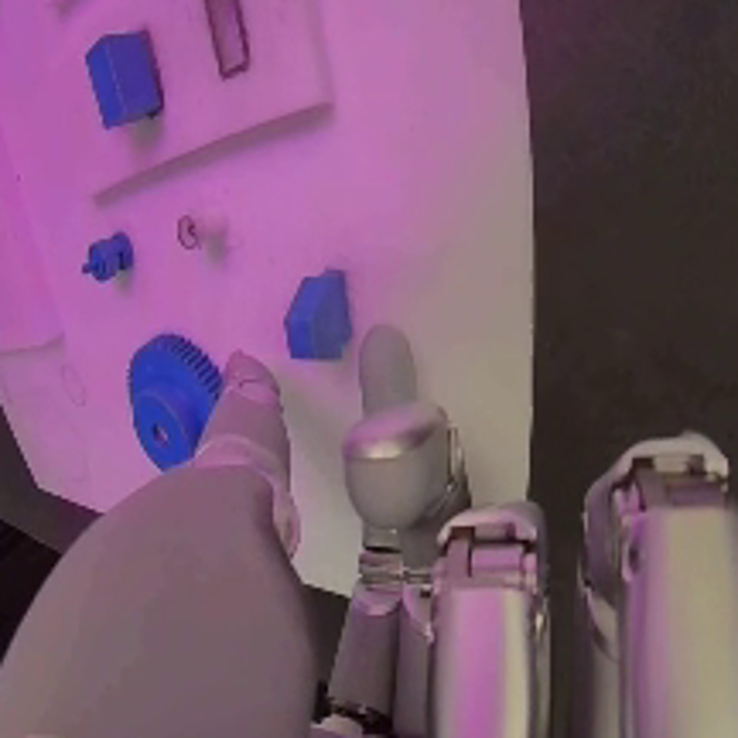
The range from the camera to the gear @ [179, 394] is 176 millimetres.
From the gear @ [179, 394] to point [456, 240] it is 116 millimetres.
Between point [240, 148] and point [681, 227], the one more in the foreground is point [681, 227].
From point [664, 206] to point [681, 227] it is 6 millimetres.
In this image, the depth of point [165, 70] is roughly 132 millimetres.
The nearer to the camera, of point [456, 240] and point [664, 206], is point [664, 206].
